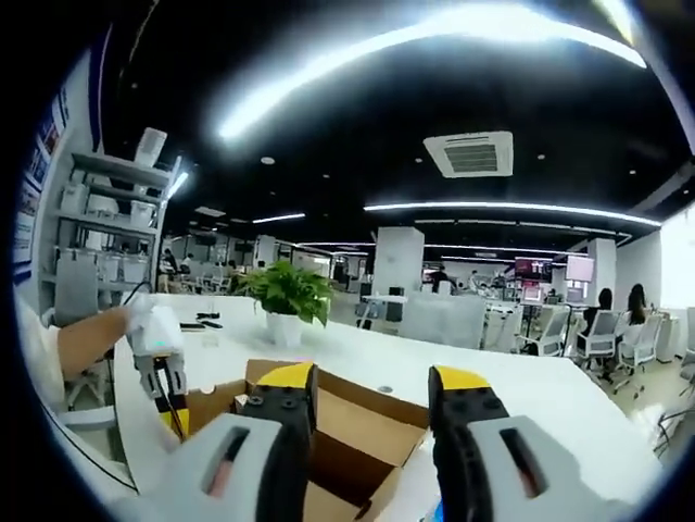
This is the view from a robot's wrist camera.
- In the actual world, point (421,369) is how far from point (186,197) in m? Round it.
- ~5.8 metres
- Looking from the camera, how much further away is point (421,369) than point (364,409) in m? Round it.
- ~0.4 metres
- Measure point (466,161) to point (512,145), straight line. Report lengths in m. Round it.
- ~0.6 metres
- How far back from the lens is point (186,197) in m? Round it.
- ~3.9 metres
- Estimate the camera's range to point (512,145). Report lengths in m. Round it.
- ~1.8 metres
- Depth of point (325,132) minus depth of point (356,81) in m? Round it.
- ~0.8 metres
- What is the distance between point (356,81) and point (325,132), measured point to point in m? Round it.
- ~0.9 metres
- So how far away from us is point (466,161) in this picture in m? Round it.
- ~2.3 metres
